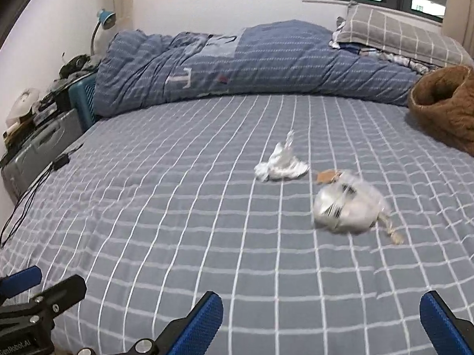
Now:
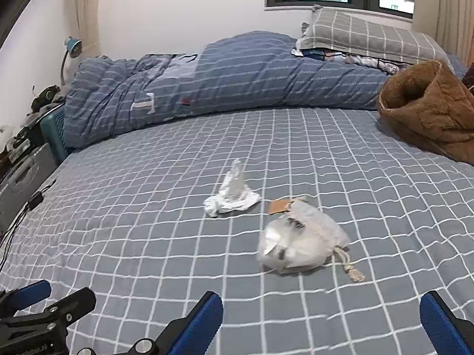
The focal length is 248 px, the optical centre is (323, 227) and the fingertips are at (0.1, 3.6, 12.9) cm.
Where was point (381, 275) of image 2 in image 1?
[417, 241]
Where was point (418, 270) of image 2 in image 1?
[447, 241]
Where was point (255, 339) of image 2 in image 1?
[312, 285]
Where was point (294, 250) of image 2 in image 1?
[347, 211]
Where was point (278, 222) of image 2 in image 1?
[331, 187]
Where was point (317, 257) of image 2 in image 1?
[366, 219]
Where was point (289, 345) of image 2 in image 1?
[343, 290]
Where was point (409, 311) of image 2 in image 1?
[441, 272]
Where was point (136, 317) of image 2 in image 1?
[186, 263]
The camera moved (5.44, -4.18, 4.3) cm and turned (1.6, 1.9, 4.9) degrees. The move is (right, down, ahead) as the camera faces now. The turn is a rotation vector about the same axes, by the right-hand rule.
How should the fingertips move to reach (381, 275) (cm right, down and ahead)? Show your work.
Match in image 1: (417, 241)
Lens distortion: small
Without the rotation = (417, 241) rotated by (-1.6, -1.9, -4.9) degrees = (409, 240)
Shift in y = 240 - 275 = -35 px
Pixels from centre = 240 - 227 = 13 px
Depth = (focal length · move down - pixels from centre · move ahead) / shift = (248 · (-4.18) - 13 · 4.3) / (-35) = (-1036.64 - 55.9) / (-35) = -1092.54 / (-35) = 31.2 cm
Right of the camera ≈ 7.6 cm
Down from the camera ≈ 6.3 cm
From the fingertips = (right, down, depth) - fingertips = (7.6, 6.3, 31.2) - (0.1, 3.6, 12.9) = (7.5, 2.7, 18.3) cm
If I closed now, would that point be between the fingertips? no
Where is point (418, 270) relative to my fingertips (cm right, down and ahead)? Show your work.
Match in image 1: (447, 241)
Lens distortion: too large to triangulate
Depth by eye ≈ 31.2 cm
Right of the camera ≈ 12.8 cm
Down from the camera ≈ 5.8 cm
From the fingertips = (right, down, depth) - fingertips = (12.8, 5.8, 31.2) - (0.1, 3.6, 12.9) = (12.7, 2.2, 18.3) cm
If I closed now, would that point be between the fingertips? no
